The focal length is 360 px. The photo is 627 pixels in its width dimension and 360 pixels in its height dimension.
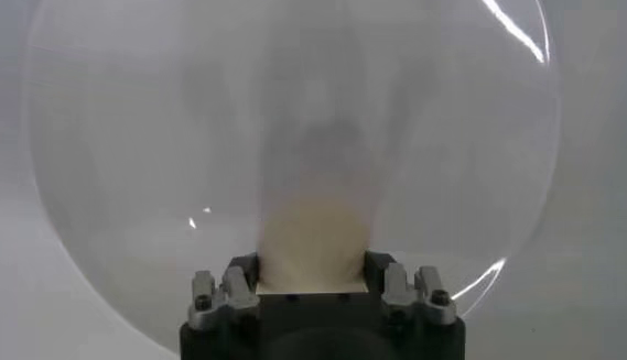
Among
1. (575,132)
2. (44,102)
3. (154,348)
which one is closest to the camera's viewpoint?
(44,102)

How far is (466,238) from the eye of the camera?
0.840 feet

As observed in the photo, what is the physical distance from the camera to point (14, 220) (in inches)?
8.67

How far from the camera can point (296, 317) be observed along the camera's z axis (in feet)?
0.496

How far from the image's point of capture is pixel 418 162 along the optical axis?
9.87 inches

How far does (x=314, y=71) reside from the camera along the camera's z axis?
0.235 metres

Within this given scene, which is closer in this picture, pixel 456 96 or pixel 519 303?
pixel 456 96

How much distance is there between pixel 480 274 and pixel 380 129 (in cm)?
12.3

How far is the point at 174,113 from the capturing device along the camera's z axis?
0.222 meters

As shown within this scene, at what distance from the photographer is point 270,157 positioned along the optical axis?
23.7 centimetres

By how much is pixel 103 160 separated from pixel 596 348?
15.30 inches

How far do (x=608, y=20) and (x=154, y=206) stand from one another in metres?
0.335

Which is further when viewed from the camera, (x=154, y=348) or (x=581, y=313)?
(x=581, y=313)

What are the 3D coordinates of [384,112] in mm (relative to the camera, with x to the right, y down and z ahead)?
(47, -45, 244)

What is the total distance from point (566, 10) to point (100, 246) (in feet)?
1.126

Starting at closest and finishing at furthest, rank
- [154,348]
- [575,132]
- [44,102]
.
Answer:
[44,102] < [154,348] < [575,132]

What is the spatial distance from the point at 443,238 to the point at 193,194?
173 mm

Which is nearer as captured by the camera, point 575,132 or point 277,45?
point 277,45

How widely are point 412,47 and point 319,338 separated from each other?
0.191m

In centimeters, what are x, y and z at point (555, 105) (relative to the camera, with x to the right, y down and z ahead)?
(15.6, -4.8, 23.7)

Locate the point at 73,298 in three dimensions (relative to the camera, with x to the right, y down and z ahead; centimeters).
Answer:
(-15.7, 7.8, 23.0)

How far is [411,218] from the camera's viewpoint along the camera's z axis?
255 millimetres

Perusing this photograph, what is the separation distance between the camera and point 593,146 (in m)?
0.271
